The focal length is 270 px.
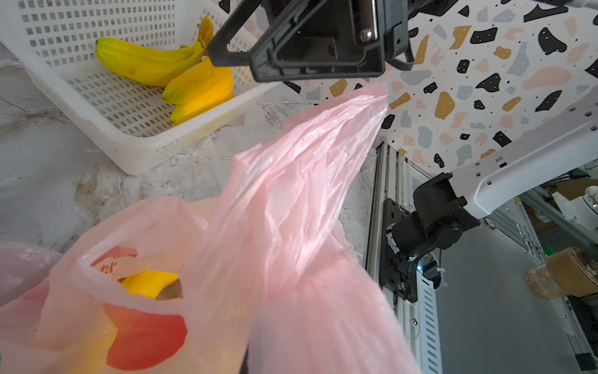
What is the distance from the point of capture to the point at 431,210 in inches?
17.51

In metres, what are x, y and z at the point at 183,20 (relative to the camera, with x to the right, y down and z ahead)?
(-0.224, -0.301, 0.497)

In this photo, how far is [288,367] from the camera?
0.070 meters

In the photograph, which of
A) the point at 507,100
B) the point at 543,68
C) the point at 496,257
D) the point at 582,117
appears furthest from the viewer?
the point at 496,257

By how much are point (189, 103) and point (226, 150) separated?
0.346ft

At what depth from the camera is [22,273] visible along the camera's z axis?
23.3 centimetres

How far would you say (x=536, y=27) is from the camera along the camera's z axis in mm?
575

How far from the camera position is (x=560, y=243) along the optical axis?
47.11 inches

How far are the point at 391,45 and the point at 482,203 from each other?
329 mm

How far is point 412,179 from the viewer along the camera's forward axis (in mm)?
726

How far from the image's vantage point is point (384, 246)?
0.515 metres

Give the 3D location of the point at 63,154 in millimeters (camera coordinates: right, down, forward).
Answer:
(-289, -37, 308)

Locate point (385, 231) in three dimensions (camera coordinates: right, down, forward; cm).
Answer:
(16.0, 7.8, 53.8)

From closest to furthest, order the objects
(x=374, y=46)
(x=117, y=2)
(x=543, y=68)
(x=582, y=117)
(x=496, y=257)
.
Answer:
(x=374, y=46) → (x=582, y=117) → (x=117, y=2) → (x=543, y=68) → (x=496, y=257)

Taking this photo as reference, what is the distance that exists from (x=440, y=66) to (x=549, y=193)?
0.947 meters

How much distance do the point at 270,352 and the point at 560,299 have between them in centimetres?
99.4

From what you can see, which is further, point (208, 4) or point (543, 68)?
point (543, 68)

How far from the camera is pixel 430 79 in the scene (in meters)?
0.665

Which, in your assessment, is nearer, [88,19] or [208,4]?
[88,19]

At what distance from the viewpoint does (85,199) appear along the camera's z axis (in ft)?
0.970

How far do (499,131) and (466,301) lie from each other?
0.397 m

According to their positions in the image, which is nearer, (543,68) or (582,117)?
(582,117)

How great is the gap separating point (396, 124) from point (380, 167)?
0.140 meters
